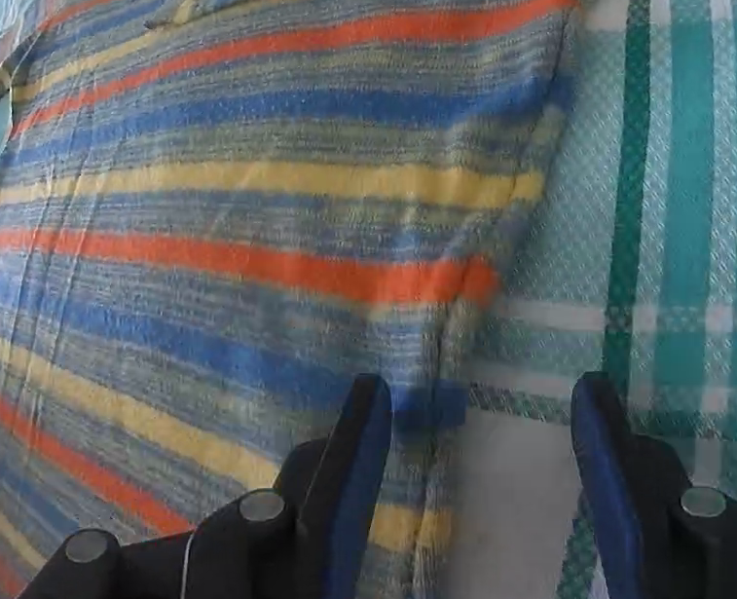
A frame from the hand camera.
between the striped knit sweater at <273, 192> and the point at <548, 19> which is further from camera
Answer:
The striped knit sweater at <273, 192>
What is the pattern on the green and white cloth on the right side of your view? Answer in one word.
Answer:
Plaid
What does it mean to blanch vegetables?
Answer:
Boiling them briefly, then cooling them in ice water
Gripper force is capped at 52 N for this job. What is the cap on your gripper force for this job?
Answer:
The gripper force is capped at 52 N.
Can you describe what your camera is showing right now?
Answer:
My open gripper is over a knitted piece of fabric with orange, blue and yellow stripes, which lies on a green and white checked cloth.
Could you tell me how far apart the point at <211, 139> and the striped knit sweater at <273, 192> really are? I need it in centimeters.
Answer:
4.2 centimeters
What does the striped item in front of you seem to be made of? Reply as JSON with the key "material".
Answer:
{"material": "knitted fabric"}
